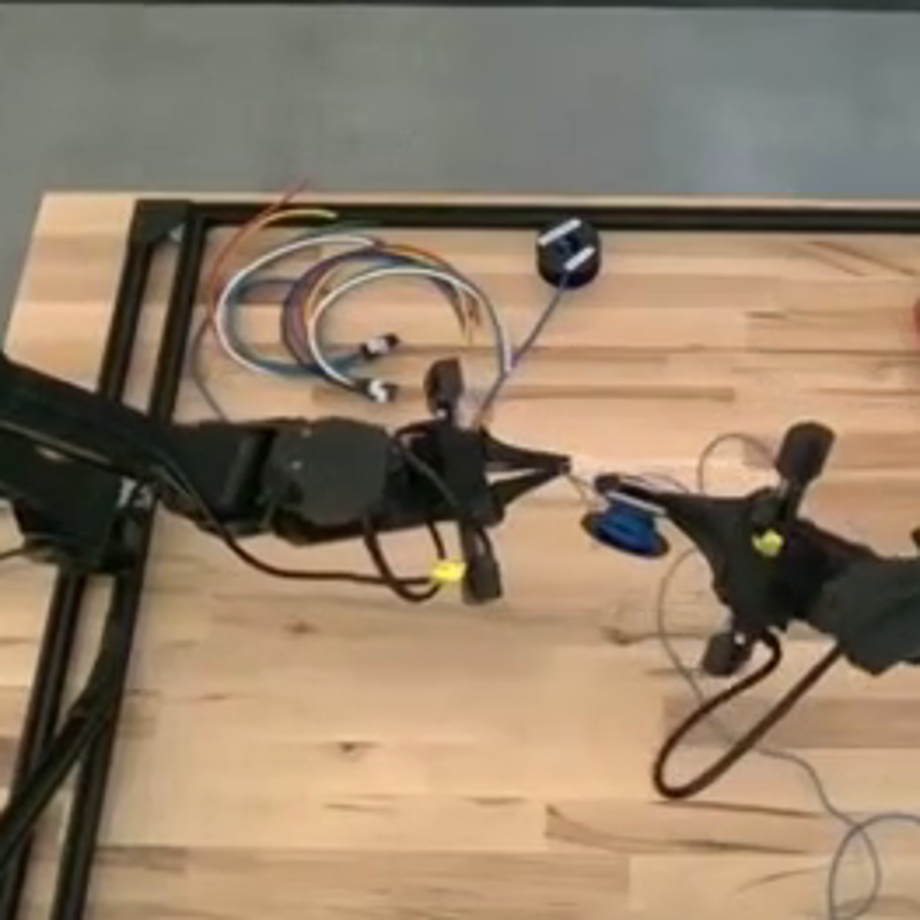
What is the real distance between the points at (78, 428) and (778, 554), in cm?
45.6
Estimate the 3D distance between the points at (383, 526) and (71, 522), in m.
0.282
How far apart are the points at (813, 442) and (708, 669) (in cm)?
17.3
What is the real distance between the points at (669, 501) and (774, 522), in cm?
8.2
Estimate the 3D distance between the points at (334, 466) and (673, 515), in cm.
23.6
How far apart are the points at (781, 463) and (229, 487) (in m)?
0.377
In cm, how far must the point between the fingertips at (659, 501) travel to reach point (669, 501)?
1.2
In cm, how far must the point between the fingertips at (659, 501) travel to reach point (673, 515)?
1.8
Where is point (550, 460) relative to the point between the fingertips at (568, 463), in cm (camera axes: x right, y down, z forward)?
-1.3, -0.3, -1.2
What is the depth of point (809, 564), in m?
0.701
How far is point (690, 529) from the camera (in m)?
0.777
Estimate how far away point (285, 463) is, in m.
0.722
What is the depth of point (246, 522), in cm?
76.0
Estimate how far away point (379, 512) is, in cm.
79.9
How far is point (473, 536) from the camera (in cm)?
83.3
